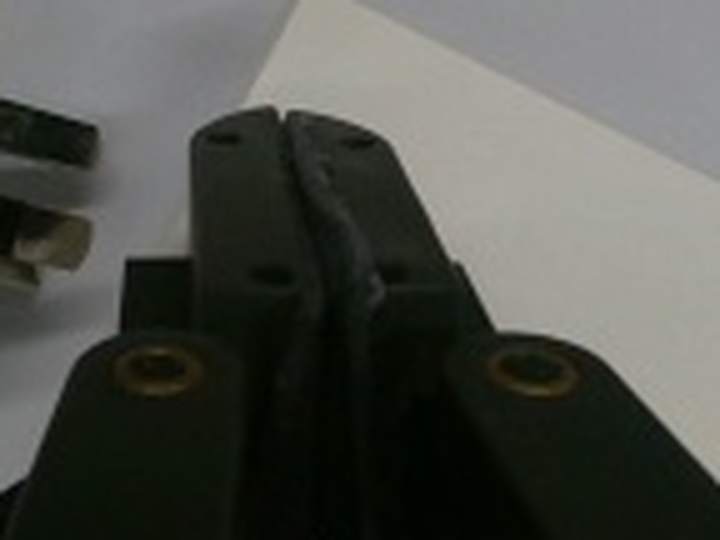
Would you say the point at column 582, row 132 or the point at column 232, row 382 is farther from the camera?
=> point at column 582, row 132
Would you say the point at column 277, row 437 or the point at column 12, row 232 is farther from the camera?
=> point at column 12, row 232
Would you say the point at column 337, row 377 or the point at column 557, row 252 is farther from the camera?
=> point at column 557, row 252
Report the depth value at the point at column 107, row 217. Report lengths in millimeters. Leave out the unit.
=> 135
